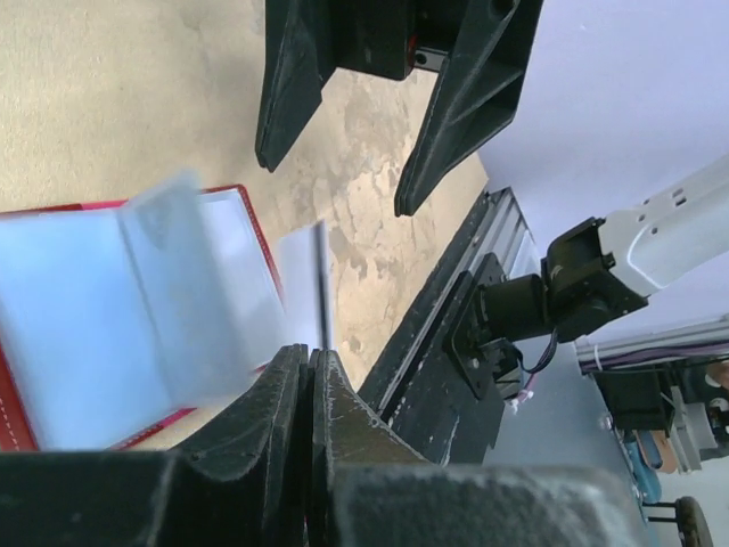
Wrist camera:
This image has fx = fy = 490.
Is pixel (699, 243) less than 20 centimeters out from the lens?
Answer:
Nope.
Is pixel (301, 121) less than 33 centimeters out from the lens?
Answer:
Yep.
Is pixel (260, 55) less than 20 centimeters out from the lens?
Answer:
Nope.
Is pixel (257, 79) less than 10 centimeters out from the lens?
Answer:
Nope.
Is pixel (181, 377) less than 50 centimeters out from the lens?
Answer:
Yep.
Is pixel (224, 115) less than 60 centimeters out from the lens?
Answer:
Yep.
Estimate how far from the lens pixel (21, 65) is. Give it in centimetres.
Answer:
20.4 centimeters.
